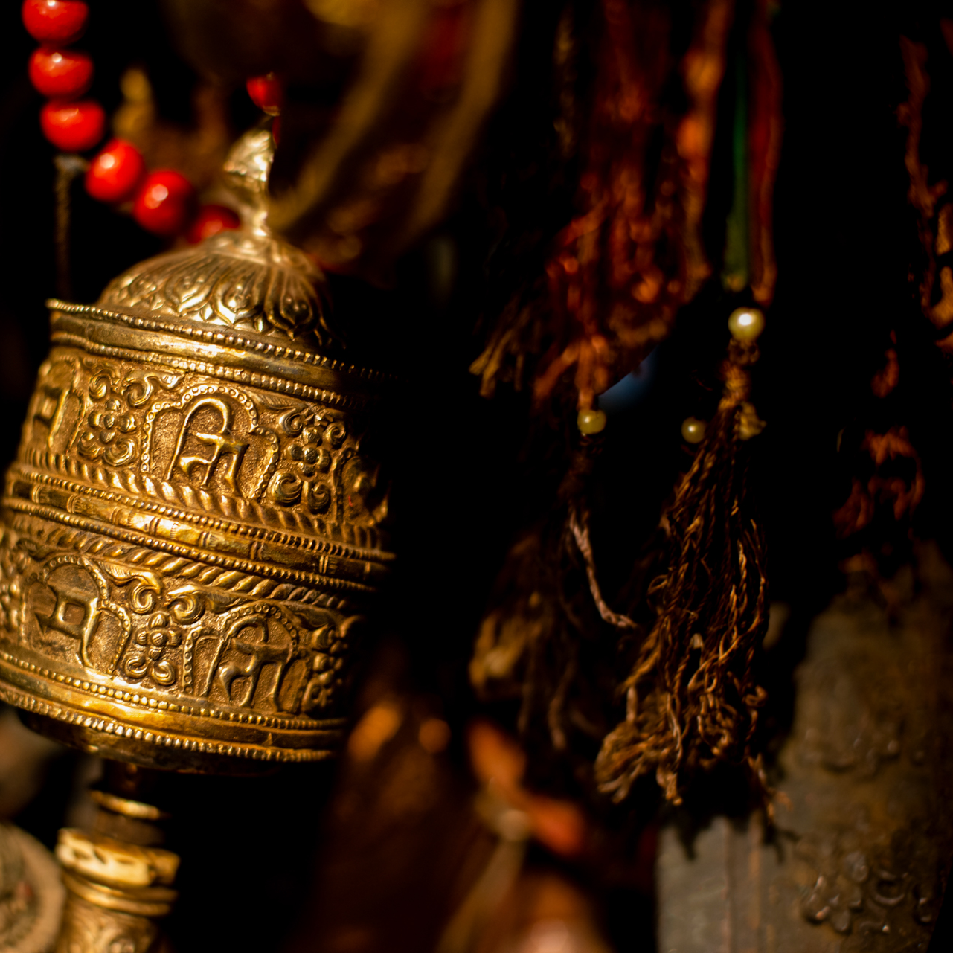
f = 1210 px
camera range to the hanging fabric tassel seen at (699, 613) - 200mm
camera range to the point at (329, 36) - 156mm
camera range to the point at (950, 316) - 203mm
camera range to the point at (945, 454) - 211mm
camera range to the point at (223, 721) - 196mm
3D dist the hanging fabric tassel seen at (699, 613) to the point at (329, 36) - 109mm
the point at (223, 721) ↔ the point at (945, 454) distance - 132mm
